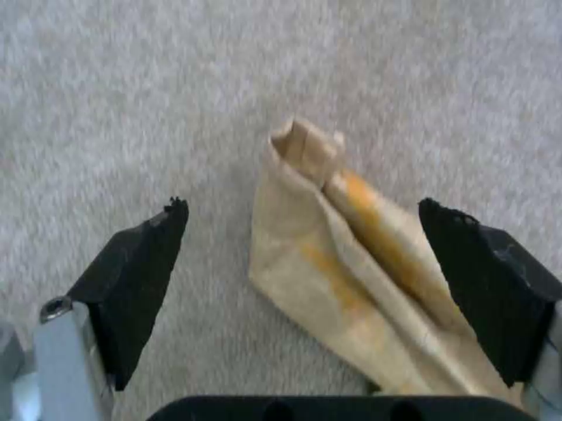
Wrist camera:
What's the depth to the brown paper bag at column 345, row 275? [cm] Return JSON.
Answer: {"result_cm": 14.1}
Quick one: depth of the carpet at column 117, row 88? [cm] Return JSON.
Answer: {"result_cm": 17.9}
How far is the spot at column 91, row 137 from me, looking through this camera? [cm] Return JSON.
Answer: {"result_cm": 16.8}
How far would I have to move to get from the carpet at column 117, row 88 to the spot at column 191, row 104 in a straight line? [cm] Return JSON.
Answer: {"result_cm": 4.6}
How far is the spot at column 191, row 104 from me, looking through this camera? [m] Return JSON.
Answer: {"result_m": 0.187}
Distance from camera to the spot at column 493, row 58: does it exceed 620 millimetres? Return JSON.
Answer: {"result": false}
